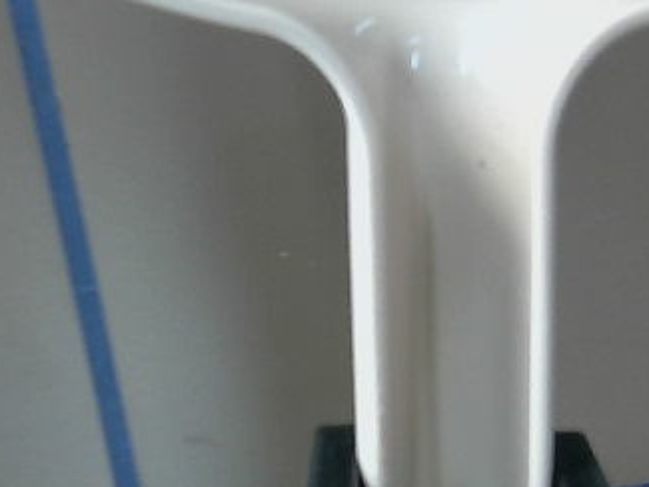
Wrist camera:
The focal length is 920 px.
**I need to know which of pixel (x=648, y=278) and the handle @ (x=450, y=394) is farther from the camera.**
pixel (x=648, y=278)

